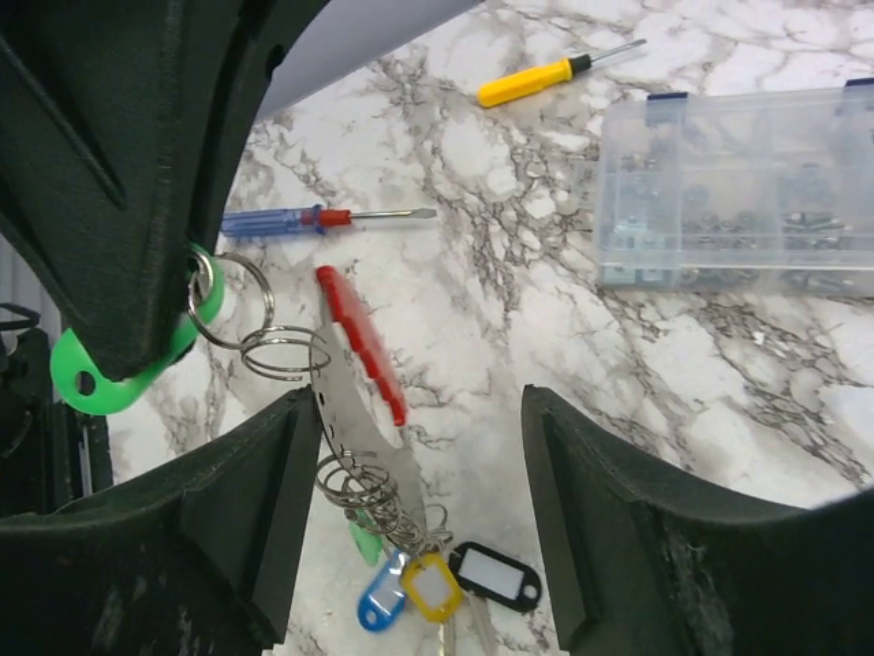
**Question:** Along the camera's left-right direction, which way would the green tag located at x=103, y=392 have to move to get closer to the keys located at x=426, y=584: right or left?
(a) left
(b) right
**Answer:** b

**Question:** If the wrist rolled 180 degrees so the camera is upside down, would the green tag located at x=103, y=392 show up to the left or right of the keys located at x=426, y=584?
(a) right
(b) left
**Answer:** a

**Question:** In a NumPy image array indexed as img[row, col] with row 0 at the top, is the row index of the keys located at x=426, y=584 larger than that of the green tag located at x=103, y=392?
(a) no
(b) yes
**Answer:** b

**Question:** If the green tag located at x=103, y=392 and the keys located at x=426, y=584 were slid sideways until both sat on one line of sight from the camera, which would block the view of the other, the keys located at x=426, y=584 or the green tag located at x=103, y=392?
(a) the keys
(b) the green tag
**Answer:** b

